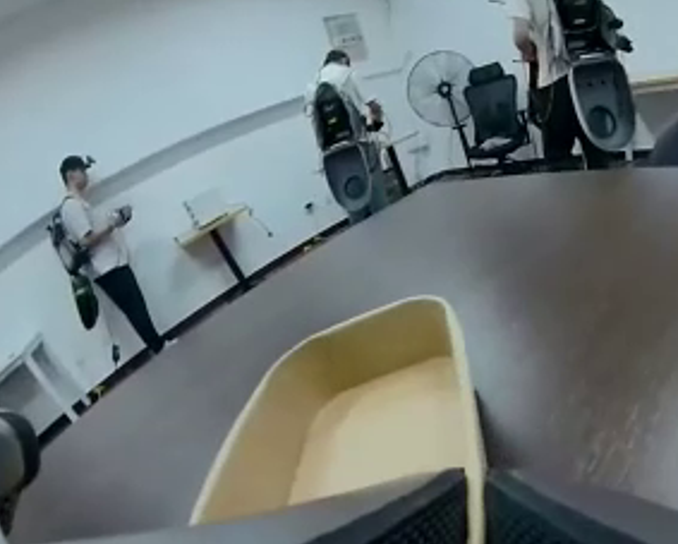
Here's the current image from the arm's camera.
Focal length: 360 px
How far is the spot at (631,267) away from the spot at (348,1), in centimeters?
445.8 cm

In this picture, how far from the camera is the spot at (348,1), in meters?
3.577 m

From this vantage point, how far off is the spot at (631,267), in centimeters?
19.5 cm

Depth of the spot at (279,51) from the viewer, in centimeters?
341.8 cm

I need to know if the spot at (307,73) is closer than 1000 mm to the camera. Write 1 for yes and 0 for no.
0

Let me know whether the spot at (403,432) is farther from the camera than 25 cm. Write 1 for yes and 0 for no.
0

